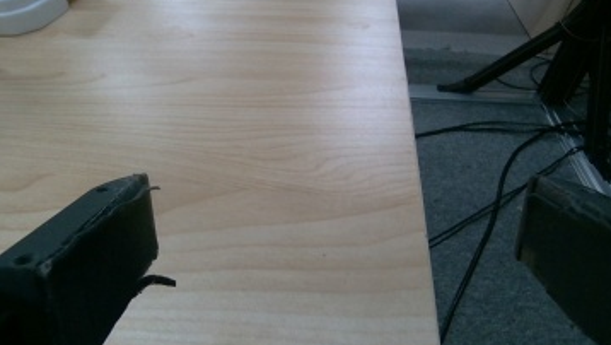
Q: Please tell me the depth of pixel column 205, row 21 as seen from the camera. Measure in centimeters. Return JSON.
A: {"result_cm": 32.3}
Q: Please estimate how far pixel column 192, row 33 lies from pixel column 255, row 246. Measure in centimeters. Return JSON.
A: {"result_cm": 21.7}
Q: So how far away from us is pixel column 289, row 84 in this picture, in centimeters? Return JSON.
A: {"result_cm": 25.2}
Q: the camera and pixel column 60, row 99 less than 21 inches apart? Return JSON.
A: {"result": true}
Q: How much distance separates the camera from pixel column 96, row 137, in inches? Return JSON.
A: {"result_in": 8.7}
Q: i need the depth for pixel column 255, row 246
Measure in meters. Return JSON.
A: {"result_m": 0.167}
